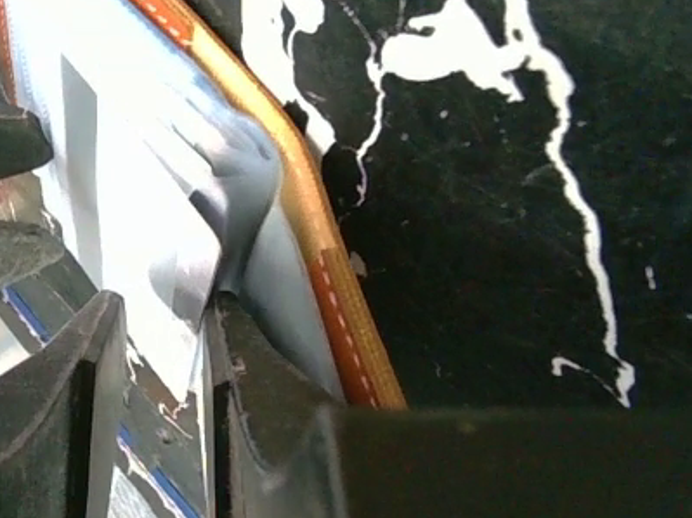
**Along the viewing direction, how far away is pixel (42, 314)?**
approximately 13.5 in

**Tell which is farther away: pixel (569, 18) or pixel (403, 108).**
pixel (403, 108)

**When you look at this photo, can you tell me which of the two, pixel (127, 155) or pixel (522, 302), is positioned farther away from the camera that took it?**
pixel (127, 155)

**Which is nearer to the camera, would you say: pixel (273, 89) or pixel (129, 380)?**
pixel (273, 89)

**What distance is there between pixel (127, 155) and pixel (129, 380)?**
approximately 6.6 in

